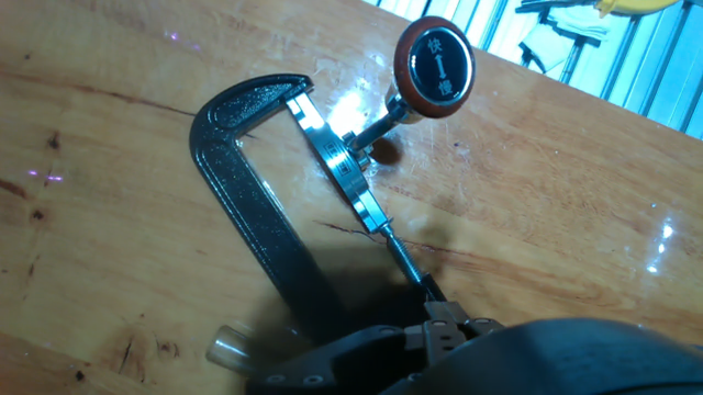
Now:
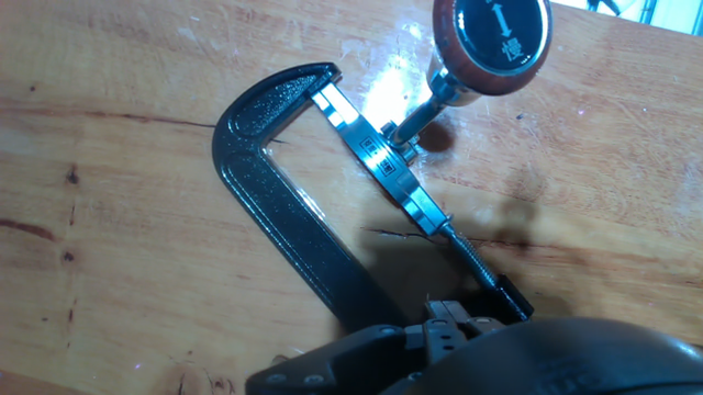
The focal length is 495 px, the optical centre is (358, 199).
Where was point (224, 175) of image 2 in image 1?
[198, 158]
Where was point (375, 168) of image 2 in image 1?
[333, 168]
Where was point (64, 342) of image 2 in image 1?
[21, 295]
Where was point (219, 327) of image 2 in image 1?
[172, 295]
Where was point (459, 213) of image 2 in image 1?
[398, 218]
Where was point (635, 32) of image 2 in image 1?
[556, 89]
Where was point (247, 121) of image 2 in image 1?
[225, 114]
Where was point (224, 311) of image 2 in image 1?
[180, 281]
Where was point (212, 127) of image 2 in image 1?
[192, 116]
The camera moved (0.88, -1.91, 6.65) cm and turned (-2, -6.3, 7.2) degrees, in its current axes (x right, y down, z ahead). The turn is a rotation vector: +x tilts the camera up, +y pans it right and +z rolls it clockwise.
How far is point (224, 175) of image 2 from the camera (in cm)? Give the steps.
Match in image 1: (198, 158)
Lens distortion: small
Corrected for the turn = (198, 158) rotated by (2, 6.3, -7.2) degrees = (251, 159)
Disparity in x = 251 − 224 = 27 px
Pixels from centre = 251 − 358 = -107 px
Depth = (focal length × move right − pixels from centre × move ahead) ÷ disparity = (495 × 0.88 − (-107) × 6.65) ÷ 27 = (435.6 − (-711.55)) ÷ 27 = 1147.15 ÷ 27 = 42.5 cm
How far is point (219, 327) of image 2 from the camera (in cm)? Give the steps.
Match in image 1: (172, 295)
Lens distortion: small
Corrected for the turn = (172, 295) rotated by (2, 6.3, -7.2) degrees = (244, 293)
Disparity in y = 293 − 327 = -34 px
Pixels from centre = 293 − 199 = 94 px
Depth = (focal length × move down − pixels from centre × move ahead) ÷ disparity = (495 × (-1.91) − 94 × 6.65) ÷ (-34) = (-945.45 − 625.1) ÷ (-34) = -1570.55 ÷ (-34) = 46.2 cm
